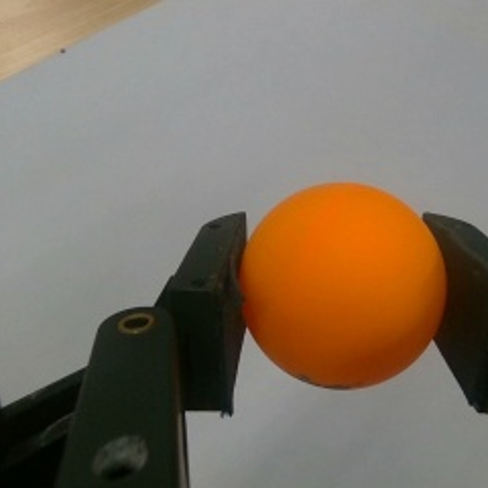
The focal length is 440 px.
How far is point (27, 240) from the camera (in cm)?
23.4
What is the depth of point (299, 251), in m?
0.08
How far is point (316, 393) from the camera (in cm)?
21.8
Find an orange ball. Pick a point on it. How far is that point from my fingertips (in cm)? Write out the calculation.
Where the fingertips would meet: pixel (328, 252), depth ≈ 11.2 cm
Orange ball: pixel (344, 283), depth ≈ 8.0 cm
Ahead = object depth − fingertip depth = 8.0 − 11.2 = -3.2 cm
Right of the fingertips ≈ 0.0 cm
Down from the fingertips ≈ 0.5 cm
Distance = √(ahead² + right² + down²) = √((-3.2)² + 0.0² + 0.5²) = 3.2 cm
